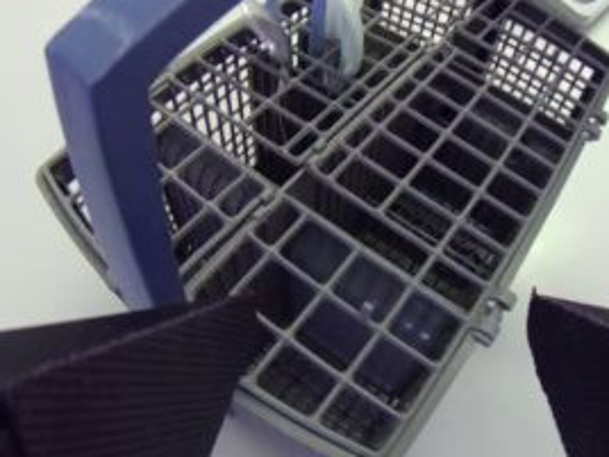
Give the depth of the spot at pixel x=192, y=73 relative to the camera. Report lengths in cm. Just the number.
19.5

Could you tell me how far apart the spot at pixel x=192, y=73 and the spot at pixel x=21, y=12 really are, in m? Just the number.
0.341

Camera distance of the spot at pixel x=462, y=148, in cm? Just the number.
17.3

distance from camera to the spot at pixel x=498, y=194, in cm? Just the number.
17.1

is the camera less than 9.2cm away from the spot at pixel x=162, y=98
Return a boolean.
false

